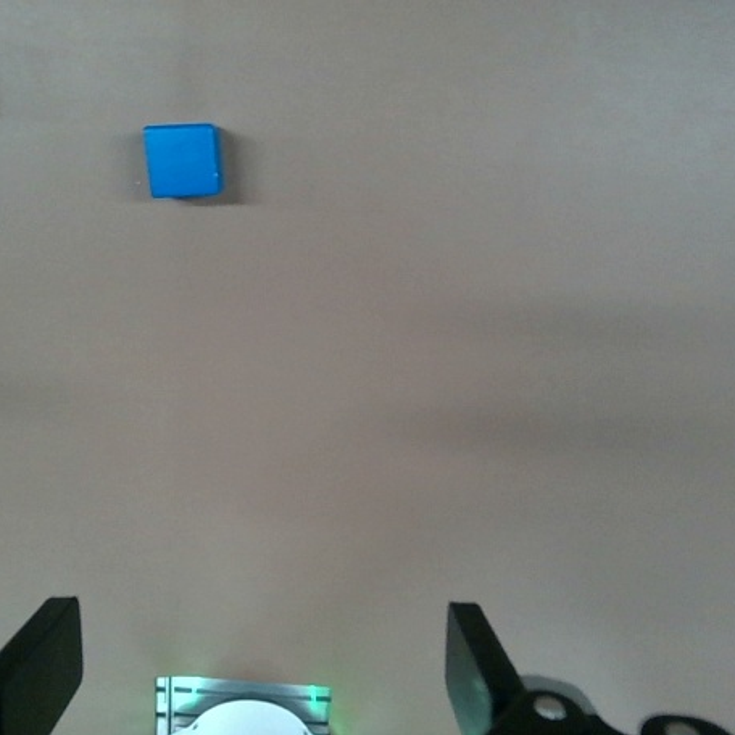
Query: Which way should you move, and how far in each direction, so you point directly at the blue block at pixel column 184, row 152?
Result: 7.9 cm to the left and 19.7 cm up
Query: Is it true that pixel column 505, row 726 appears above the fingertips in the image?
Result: no
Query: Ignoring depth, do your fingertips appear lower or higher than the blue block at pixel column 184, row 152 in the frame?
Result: lower
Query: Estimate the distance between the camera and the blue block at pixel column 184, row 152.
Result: 45.2 cm
